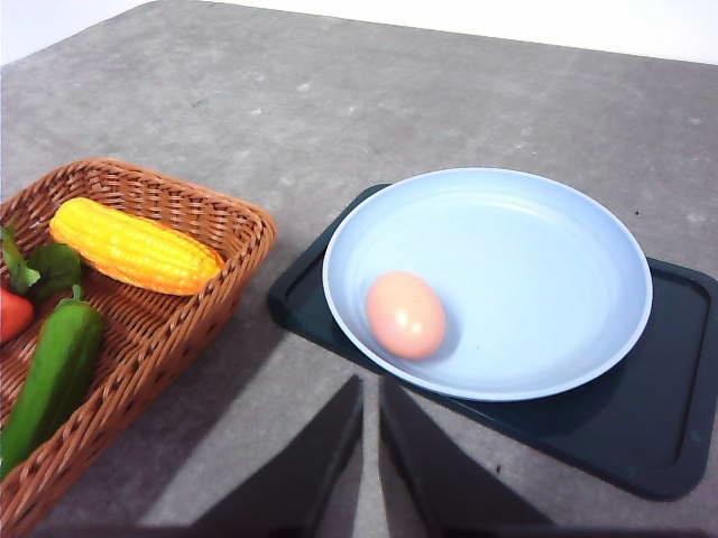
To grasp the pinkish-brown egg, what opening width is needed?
5.3 centimeters
